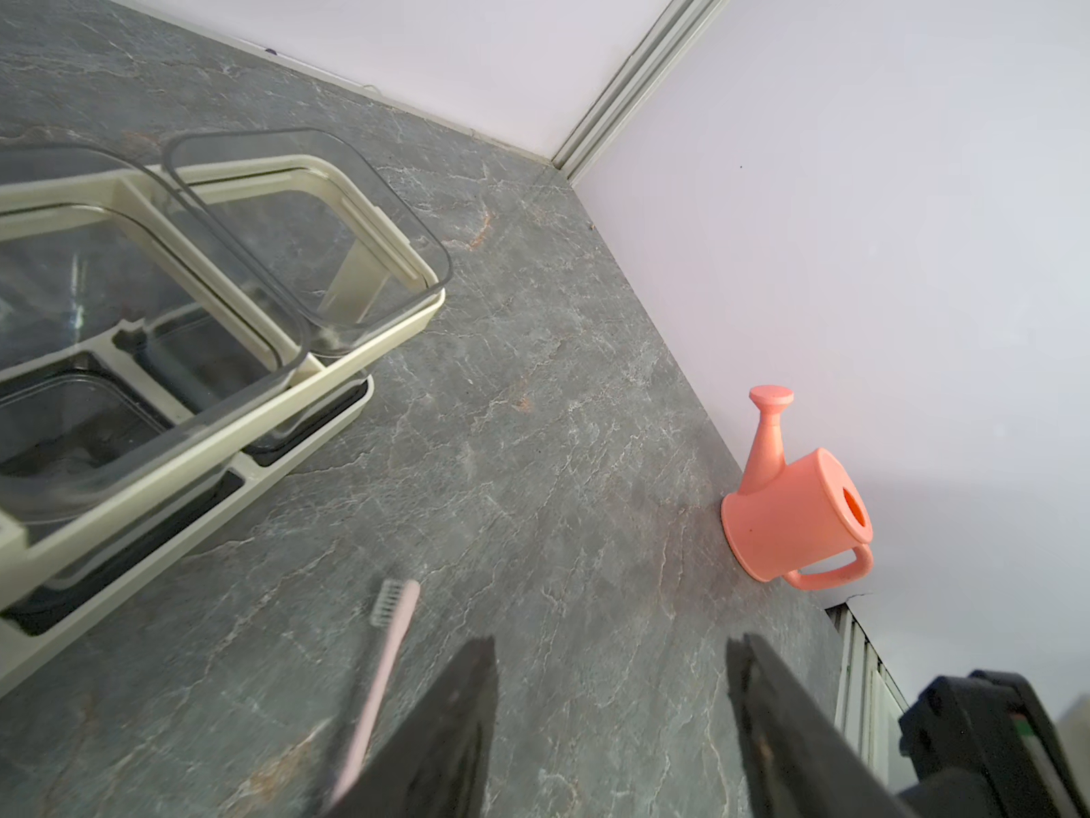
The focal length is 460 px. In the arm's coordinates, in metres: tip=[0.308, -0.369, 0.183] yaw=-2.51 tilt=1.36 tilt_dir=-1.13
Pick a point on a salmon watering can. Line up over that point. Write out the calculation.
Salmon watering can: pixel (796, 519)
Where the gripper would land: (319, 785)
Error right in the image: about 0.326 m
Error up in the image: about 0.220 m
Image right, in the arm's axes = (cos(yaw), sin(yaw)) = (cos(-2.51), sin(-2.51)) = (-0.807, -0.590)
Image up, in the arm's axes = (-sin(yaw), cos(yaw)) = (0.590, -0.807)
Move = error right * image right + error up * image up = 0.326 * (-0.807, -0.590) + 0.220 * (0.590, -0.807) = (-0.133, -0.370) m
Goal = tip + move = (0.308, -0.369) + (-0.133, -0.370) = (0.175, -0.739) m
Distance to move = sqrt((-0.133)^2 + (-0.370)^2) = 0.393 m
Lined up already (within 0.02 m)? 0.393 >= 0.02, so no
